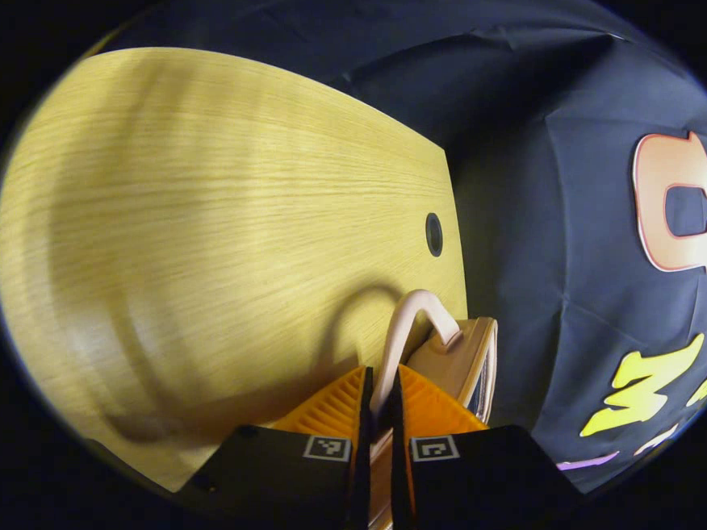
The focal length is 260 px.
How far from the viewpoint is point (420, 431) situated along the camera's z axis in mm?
75

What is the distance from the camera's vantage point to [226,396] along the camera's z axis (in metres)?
0.082

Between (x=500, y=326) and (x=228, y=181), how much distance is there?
46.0 cm

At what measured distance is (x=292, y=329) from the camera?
0.115 meters

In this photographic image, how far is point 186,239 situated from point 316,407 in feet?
0.306

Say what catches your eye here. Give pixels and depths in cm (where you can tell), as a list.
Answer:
- table (196, 248): 8.0 cm
- suitcase (467, 360)

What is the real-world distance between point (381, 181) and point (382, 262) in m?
0.069

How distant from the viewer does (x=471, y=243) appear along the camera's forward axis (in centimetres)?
38.5

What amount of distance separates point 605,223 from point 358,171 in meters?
0.382

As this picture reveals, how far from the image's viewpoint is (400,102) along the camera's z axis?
357mm

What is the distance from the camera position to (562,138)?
0.782ft

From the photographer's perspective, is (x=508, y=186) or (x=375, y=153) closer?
(x=375, y=153)

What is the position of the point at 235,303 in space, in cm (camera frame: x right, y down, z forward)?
(-4.7, 1.7, 9.2)

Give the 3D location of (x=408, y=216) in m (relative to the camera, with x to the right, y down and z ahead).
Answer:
(0.049, -0.049, 0.222)

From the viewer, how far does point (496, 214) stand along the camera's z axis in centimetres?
34.5

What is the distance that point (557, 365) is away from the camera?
1.082 feet

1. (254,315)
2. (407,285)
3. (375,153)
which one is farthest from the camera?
(407,285)

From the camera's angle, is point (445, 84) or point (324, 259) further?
point (445, 84)
